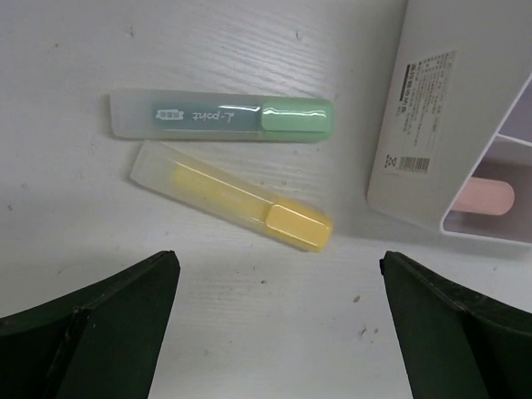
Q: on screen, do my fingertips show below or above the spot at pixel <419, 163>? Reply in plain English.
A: In the picture, the fingertips are below the spot at pixel <419, 163>.
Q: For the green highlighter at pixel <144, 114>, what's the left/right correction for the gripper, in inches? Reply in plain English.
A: The left-right offset of the green highlighter at pixel <144, 114> with respect to the end effector is 2.6 in left.
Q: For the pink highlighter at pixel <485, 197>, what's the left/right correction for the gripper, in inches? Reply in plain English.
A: The left-right offset of the pink highlighter at pixel <485, 197> with respect to the end effector is 4.8 in right.
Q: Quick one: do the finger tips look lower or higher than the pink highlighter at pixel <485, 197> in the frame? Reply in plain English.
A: The finger tips are lower in the frame.
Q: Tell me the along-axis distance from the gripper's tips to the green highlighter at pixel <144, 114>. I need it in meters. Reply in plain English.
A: Projected onto the approach axis, the distance from the fingertips to the green highlighter at pixel <144, 114> comes to 0.067 m.
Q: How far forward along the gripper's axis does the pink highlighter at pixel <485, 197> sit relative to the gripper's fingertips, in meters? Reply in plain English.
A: The pink highlighter at pixel <485, 197> lies ahead of the gripper tips, along the gripper axis, by 0.064 m.
